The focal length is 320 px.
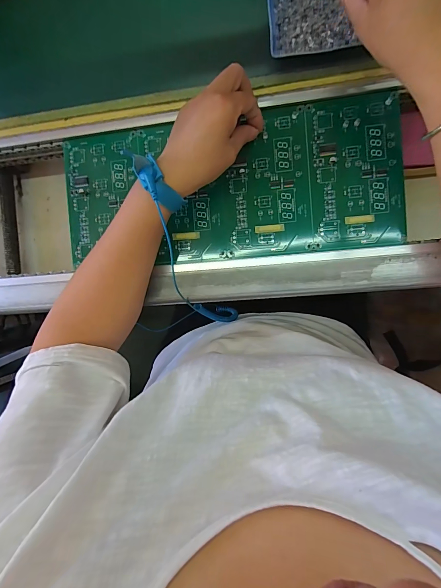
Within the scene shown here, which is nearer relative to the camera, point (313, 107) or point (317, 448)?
point (317, 448)

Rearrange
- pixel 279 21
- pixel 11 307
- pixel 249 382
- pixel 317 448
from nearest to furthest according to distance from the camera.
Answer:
pixel 317 448 < pixel 249 382 < pixel 279 21 < pixel 11 307

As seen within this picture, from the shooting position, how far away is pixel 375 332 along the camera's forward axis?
989 millimetres

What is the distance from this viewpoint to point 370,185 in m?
0.362

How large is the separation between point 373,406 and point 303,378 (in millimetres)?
63

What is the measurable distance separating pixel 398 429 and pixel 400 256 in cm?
18.6

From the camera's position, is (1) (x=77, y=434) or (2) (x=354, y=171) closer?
(1) (x=77, y=434)

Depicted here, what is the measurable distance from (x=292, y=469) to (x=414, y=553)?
76 mm

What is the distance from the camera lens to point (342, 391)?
28.6 cm

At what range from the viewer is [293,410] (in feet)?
0.872

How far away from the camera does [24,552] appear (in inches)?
6.76

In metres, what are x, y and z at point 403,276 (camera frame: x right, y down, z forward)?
(0.202, -0.019, 0.348)

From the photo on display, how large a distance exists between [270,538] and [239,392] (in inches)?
4.50

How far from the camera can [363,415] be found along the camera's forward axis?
266 millimetres

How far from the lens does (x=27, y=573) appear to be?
0.167 m

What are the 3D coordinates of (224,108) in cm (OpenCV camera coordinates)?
(0.4, -17.6, 30.1)

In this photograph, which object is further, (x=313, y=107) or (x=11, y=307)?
(x=11, y=307)

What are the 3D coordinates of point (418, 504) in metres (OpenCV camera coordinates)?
(0.115, 0.123, 0.185)

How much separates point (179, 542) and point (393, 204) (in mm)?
374

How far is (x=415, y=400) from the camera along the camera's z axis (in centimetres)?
27.1

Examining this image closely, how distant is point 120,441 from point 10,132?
0.422m

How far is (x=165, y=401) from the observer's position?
0.918 ft

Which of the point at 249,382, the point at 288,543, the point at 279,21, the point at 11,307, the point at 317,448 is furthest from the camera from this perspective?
the point at 11,307
